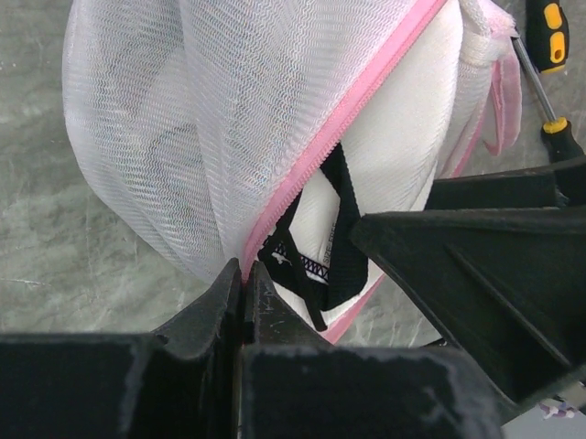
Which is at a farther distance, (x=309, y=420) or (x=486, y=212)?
(x=486, y=212)

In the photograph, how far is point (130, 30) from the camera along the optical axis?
14.4 centimetres

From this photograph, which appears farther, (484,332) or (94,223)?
(94,223)

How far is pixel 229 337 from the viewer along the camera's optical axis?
7.7cm

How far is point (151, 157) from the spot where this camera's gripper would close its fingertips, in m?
0.057

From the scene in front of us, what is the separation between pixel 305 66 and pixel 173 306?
0.505 feet

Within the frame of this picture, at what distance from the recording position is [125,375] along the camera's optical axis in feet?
0.103

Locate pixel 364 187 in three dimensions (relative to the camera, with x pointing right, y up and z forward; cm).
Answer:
(2.9, 1.3, 16.6)

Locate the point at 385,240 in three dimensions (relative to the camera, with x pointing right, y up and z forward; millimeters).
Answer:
(35, -8, 151)

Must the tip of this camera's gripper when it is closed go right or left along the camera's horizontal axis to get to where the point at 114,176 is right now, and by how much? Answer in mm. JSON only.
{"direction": "left", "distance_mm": 55}

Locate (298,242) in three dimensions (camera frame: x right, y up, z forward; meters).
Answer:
(0.002, -0.010, 0.169)

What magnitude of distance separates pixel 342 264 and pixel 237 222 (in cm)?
6.0

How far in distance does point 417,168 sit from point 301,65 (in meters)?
0.071

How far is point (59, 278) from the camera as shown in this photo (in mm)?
187

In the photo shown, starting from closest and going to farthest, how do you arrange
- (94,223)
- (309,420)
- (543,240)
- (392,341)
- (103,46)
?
(309,420)
(543,240)
(103,46)
(94,223)
(392,341)

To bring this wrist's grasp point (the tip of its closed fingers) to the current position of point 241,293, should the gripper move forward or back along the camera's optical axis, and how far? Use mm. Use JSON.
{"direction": "back", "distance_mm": 38}

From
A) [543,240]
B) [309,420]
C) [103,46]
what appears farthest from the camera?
[103,46]

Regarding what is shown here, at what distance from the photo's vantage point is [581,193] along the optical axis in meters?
0.171

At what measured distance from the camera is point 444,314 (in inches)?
5.64

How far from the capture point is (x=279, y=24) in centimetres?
12.4

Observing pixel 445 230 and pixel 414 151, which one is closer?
pixel 445 230

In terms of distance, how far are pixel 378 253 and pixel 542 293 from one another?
0.174 feet

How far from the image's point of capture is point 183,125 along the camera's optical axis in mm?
147

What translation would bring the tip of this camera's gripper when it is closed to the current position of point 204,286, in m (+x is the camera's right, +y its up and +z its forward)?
(-0.035, -0.021, 0.079)

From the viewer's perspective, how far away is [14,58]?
16.4 cm

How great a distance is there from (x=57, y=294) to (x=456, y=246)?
182 mm

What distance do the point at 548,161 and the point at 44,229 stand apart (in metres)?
0.412
